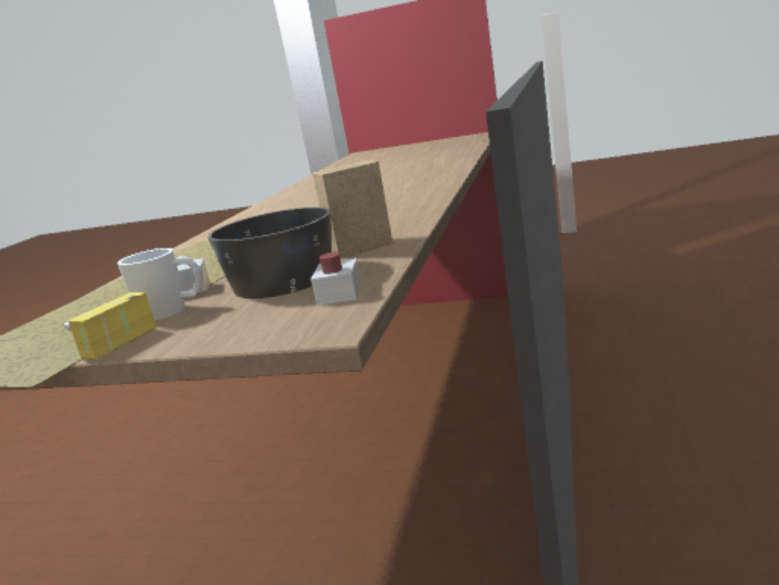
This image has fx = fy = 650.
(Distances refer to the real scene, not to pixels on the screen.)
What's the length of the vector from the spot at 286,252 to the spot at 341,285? 100 mm
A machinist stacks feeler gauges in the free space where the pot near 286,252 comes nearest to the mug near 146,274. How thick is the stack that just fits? 28 mm
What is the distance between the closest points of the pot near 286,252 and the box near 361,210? 17 mm
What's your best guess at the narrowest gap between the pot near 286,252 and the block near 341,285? 21 mm
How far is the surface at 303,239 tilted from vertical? 8 deg
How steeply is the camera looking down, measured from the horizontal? 18 deg
